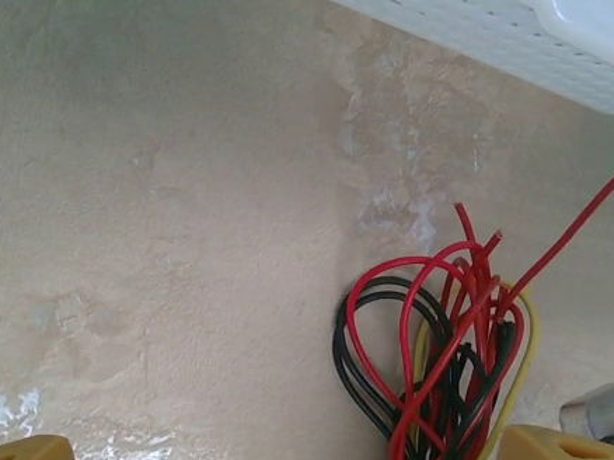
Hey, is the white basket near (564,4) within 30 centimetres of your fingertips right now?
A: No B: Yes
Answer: B
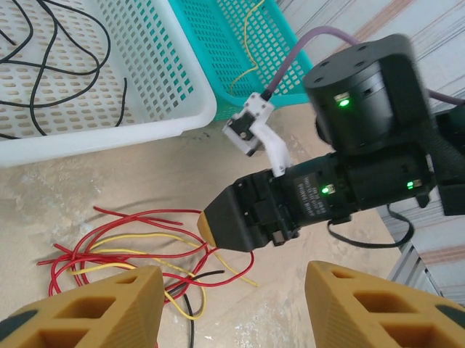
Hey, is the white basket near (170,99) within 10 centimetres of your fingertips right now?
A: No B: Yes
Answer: A
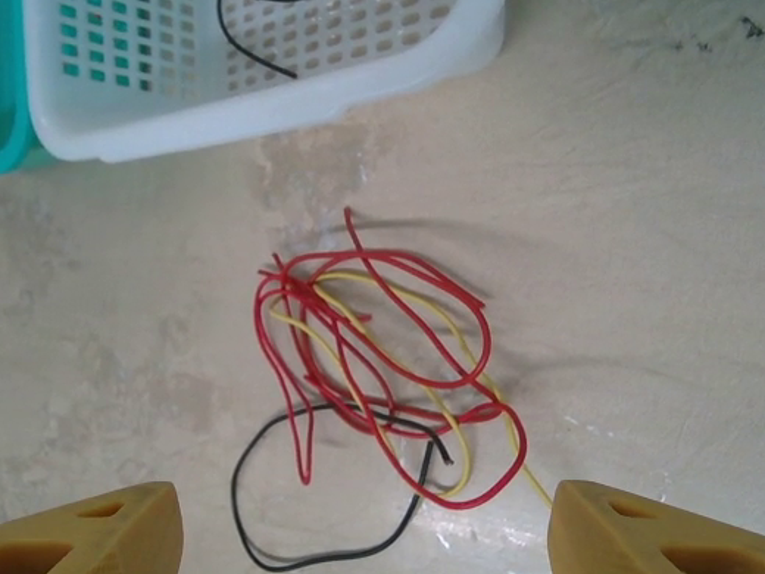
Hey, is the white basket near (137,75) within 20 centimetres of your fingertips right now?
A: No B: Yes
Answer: A
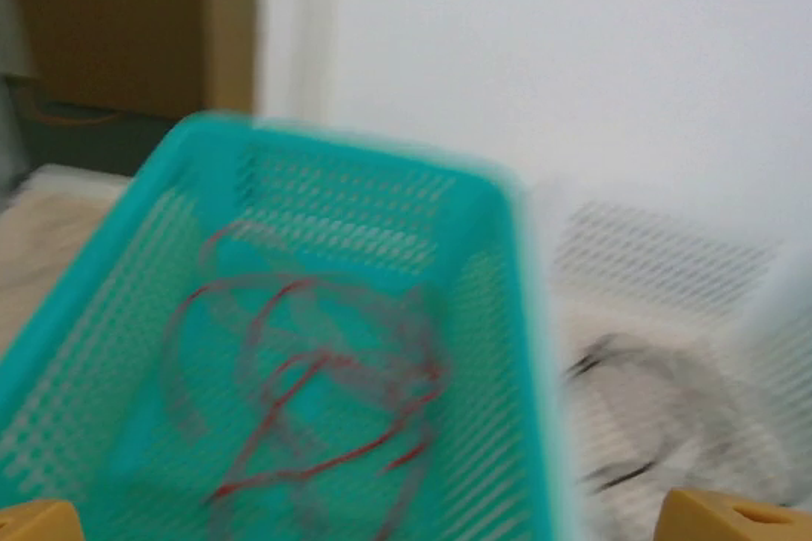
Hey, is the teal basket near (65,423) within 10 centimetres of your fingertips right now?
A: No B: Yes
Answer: A
